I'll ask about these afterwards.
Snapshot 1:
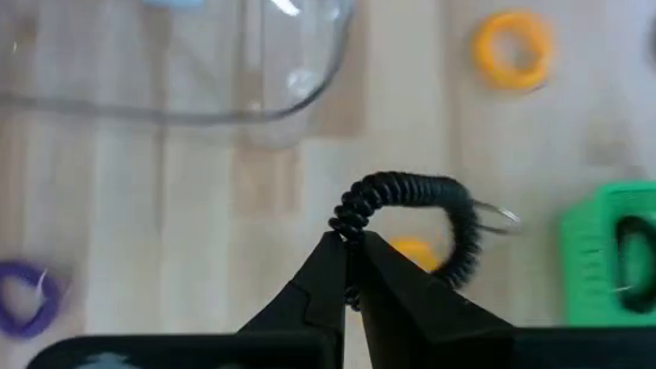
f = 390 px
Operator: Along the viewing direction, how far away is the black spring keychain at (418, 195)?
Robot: Approx. 10.8 centimetres
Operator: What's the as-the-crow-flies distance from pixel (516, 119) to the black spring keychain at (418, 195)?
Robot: Approx. 17.6 centimetres
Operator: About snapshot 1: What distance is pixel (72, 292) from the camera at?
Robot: Approx. 23.5 centimetres
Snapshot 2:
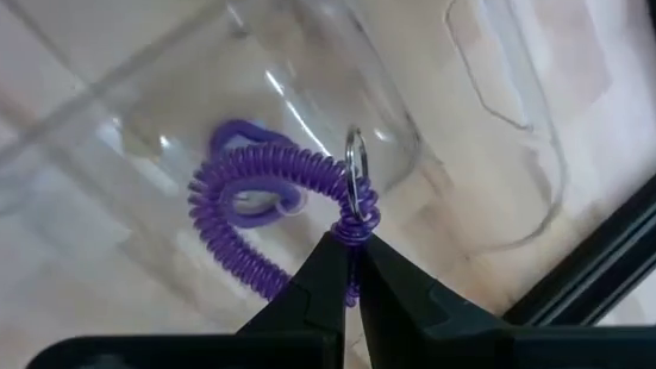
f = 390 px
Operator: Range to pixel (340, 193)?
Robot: Approx. 10.2 centimetres
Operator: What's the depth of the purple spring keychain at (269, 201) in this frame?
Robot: Approx. 21.5 centimetres
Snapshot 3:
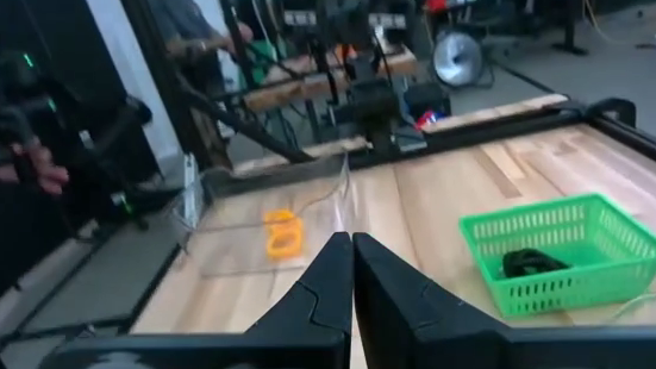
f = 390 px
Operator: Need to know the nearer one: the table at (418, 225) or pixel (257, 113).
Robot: The table at (418, 225)
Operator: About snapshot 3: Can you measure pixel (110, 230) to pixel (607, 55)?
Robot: Approx. 465.4 centimetres
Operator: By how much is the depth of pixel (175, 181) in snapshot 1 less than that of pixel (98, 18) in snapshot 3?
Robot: 279.1 centimetres
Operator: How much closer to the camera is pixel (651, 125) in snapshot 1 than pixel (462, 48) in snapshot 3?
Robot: 328.6 centimetres
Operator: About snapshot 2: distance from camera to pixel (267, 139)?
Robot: Approx. 21.4 centimetres
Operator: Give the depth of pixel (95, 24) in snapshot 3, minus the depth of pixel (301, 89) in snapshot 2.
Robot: 276.0 centimetres
